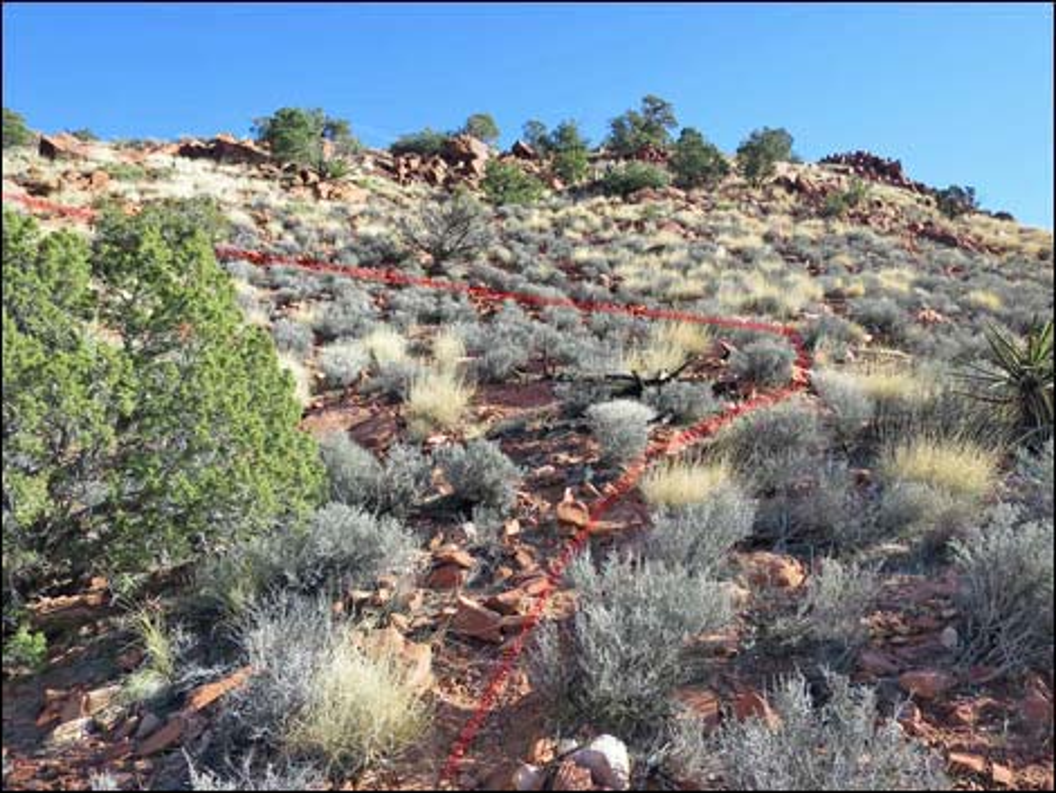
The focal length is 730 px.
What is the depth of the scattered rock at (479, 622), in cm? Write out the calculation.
Edge pixels: (452, 615), (502, 635)
Actual span ≈ 28.9 cm
Apparent span = √((502 - 452)² + (635 - 615)²) = 54 px
Distance = focal length × actual span / apparent span = 730 × 28.9 / 54 = 390.7 cm
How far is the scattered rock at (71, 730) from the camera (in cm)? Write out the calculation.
Edge pixels: (45, 741), (91, 726)
Actual span ≈ 21.3 cm
Apparent span = √((91 - 45)² + (741 - 726)²) = 48 px
Distance = focal length × actual span / apparent span = 730 × 21.3 / 48 = 323.9 cm
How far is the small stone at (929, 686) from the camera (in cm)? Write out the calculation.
Edge pixels: (898, 683), (952, 683)
Actual span ≈ 23.3 cm
Apparent span = 952 - 898 = 54 px
Distance = focal length × actual span / apparent span = 730 × 23.3 / 54 = 315.0 cm
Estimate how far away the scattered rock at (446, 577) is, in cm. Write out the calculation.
Edge pixels: (426, 578), (467, 574)
Actual span ≈ 24.8 cm
Apparent span = √((467 - 426)² + (578 - 574)²) = 41 px
Distance = focal length × actual span / apparent span = 730 × 24.8 / 41 = 441.6 cm
